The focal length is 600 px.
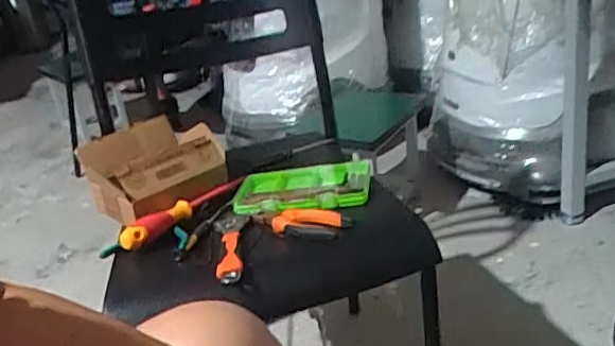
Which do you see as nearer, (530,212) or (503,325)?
(503,325)

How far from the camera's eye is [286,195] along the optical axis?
31.67 inches

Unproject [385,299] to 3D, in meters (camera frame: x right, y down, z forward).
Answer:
(0.187, 0.304, 1.437)

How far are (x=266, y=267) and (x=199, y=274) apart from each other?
81 millimetres

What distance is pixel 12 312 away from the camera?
374 millimetres

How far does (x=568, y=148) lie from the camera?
4.574ft

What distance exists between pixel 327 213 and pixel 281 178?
0.197 m

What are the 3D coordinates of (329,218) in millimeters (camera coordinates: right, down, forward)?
(27, 56, 748)

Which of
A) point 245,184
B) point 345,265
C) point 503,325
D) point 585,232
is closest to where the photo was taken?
point 345,265

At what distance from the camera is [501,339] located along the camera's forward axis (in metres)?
1.187

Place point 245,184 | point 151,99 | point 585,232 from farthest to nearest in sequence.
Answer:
point 151,99 > point 585,232 > point 245,184

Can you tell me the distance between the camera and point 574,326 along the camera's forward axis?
1.215 meters

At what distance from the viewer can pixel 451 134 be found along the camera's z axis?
1.670m

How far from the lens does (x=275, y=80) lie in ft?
5.971

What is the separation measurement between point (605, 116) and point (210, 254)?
134.9 centimetres

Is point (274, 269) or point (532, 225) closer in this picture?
point (274, 269)

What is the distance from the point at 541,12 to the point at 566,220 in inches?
21.69

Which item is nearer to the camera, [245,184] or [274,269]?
[274,269]

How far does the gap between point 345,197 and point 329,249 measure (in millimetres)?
98

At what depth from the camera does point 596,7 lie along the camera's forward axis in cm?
140.0

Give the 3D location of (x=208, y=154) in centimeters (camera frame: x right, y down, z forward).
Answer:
(-14.9, -2.8, 89.9)

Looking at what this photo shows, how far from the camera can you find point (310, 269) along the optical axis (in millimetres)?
712

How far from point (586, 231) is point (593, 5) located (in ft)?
1.790
